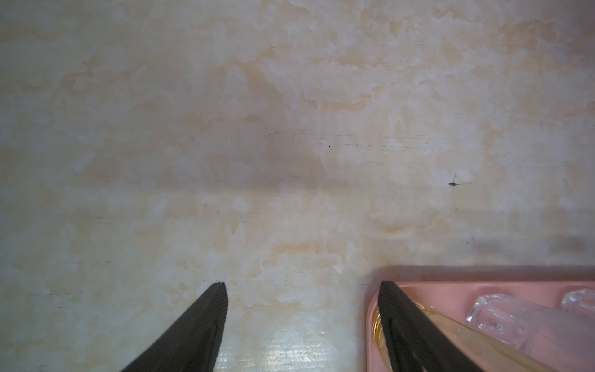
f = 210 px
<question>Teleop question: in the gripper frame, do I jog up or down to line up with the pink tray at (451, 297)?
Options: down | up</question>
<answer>down</answer>
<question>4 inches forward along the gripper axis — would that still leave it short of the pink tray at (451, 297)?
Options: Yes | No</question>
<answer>No</answer>
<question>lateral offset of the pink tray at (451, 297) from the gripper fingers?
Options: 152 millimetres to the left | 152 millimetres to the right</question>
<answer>152 millimetres to the right</answer>
